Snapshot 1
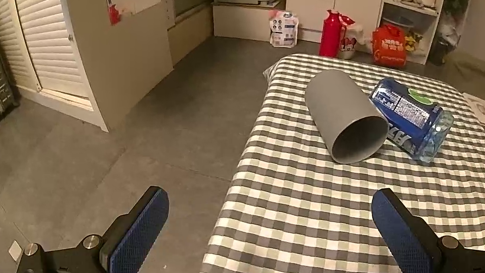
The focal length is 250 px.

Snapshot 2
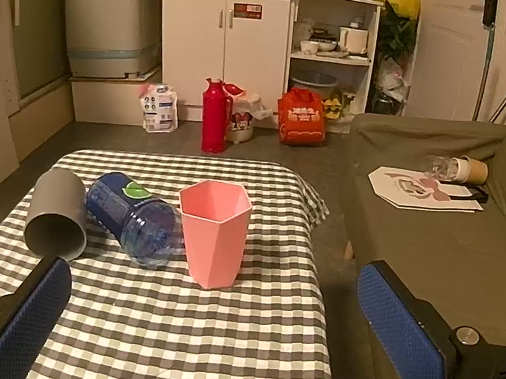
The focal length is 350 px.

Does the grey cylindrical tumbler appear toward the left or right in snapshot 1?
right
